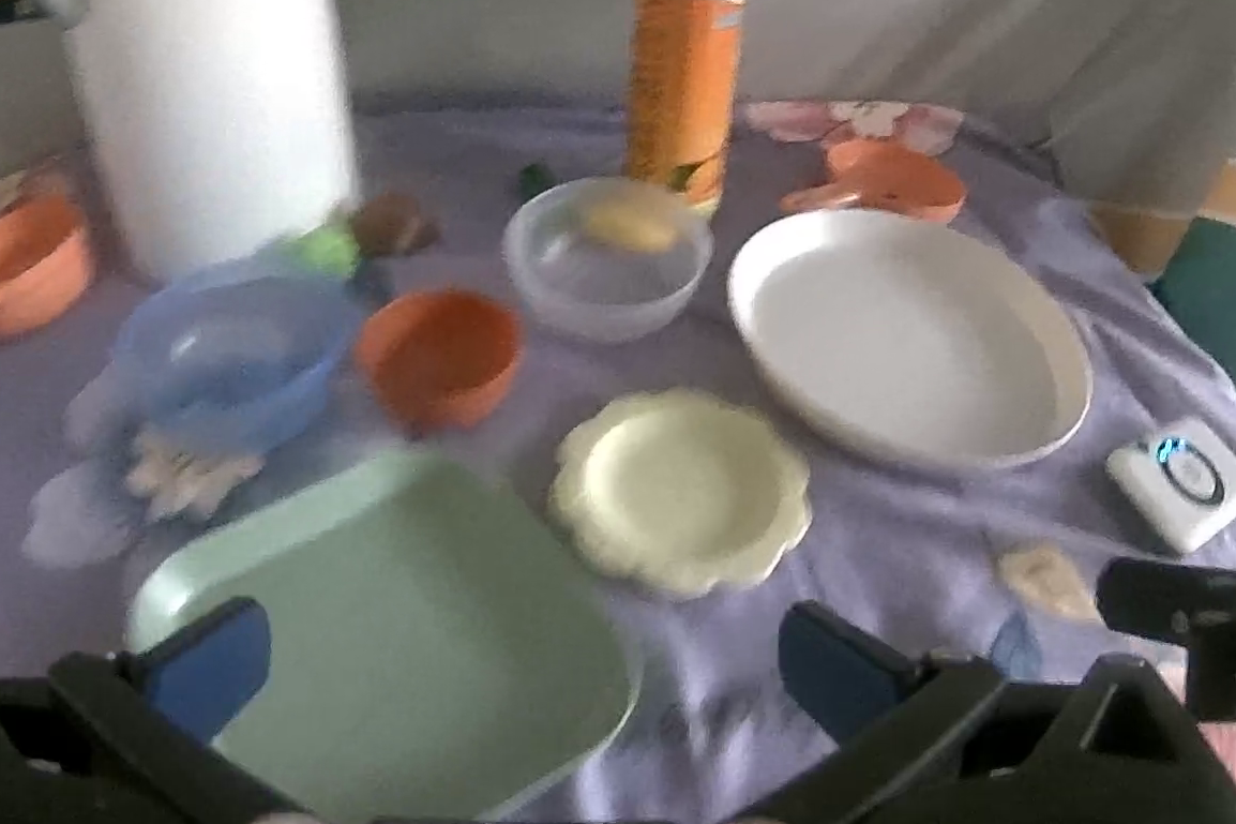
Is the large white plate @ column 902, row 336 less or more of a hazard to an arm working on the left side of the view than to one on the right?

Less

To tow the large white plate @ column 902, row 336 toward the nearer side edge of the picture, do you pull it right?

Yes

